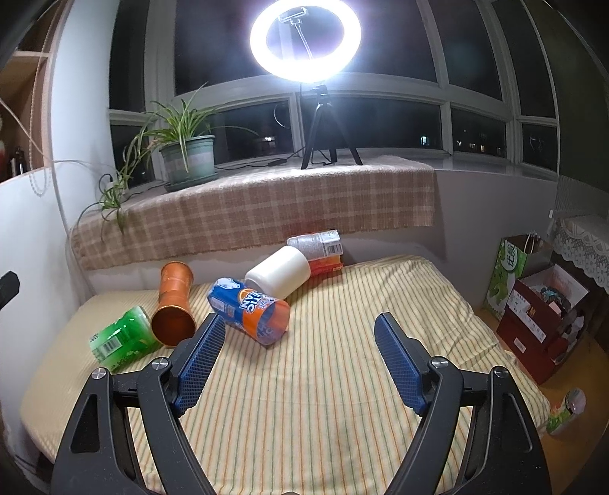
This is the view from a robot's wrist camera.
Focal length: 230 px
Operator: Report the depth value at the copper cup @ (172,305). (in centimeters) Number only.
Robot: 29.4
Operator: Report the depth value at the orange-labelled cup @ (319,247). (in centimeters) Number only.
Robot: 40.6
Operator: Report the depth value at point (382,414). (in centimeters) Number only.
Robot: 18.9
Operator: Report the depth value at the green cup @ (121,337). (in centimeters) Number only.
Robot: 25.4
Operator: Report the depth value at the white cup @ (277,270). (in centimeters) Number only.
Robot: 36.5
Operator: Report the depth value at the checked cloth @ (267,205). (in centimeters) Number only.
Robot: 42.9
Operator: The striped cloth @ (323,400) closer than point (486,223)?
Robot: Yes
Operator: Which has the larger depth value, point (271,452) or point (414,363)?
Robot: point (271,452)
